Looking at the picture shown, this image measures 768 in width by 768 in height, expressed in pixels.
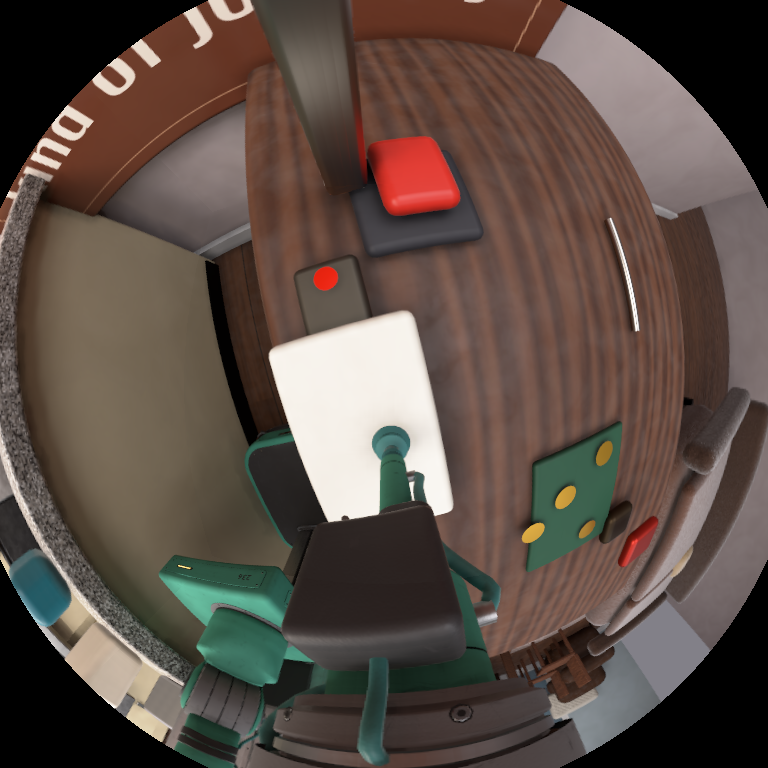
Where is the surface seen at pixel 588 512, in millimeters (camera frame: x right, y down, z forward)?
(311, 195, 263)

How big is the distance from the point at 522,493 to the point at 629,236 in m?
0.419

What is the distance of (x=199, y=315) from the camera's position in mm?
793

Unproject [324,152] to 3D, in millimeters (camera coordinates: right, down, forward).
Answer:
(-43, -166, 125)

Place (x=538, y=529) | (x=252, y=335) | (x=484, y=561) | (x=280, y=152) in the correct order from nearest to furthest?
(x=280, y=152) → (x=538, y=529) → (x=484, y=561) → (x=252, y=335)

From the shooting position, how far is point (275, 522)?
0.854 metres

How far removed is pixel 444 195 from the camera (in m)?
0.167

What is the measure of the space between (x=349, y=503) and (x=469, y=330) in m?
0.203

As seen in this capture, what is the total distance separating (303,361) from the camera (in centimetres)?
20.1

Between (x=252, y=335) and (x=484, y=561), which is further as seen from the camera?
(x=252, y=335)

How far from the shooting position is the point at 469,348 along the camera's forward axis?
238mm

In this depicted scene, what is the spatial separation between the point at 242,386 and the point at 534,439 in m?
1.120

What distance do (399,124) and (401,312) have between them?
10.15 inches

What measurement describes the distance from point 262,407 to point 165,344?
53.0 centimetres

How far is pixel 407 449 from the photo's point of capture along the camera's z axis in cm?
19.9

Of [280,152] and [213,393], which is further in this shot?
[213,393]

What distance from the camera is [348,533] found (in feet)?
0.172

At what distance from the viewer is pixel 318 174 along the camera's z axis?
0.206 metres

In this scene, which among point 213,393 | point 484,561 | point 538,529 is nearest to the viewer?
point 538,529

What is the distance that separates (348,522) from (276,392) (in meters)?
1.080

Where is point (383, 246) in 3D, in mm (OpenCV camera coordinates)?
(0, -123, 204)

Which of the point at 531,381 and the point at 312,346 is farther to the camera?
the point at 531,381

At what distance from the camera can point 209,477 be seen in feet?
2.202
